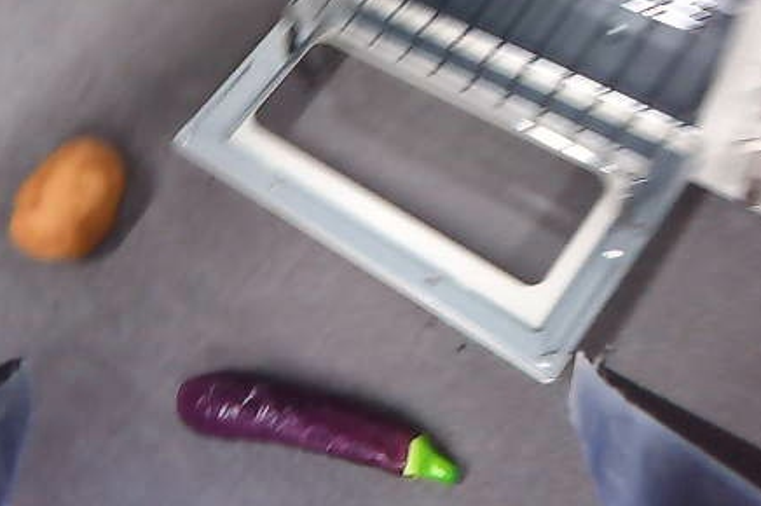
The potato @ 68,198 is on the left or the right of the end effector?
Left
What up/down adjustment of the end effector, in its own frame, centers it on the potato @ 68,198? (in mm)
103 mm down
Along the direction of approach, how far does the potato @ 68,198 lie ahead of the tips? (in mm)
403 mm
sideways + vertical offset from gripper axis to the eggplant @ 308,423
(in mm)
3 mm to the left, 193 mm down
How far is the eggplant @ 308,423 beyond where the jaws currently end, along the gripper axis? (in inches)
10.7 in
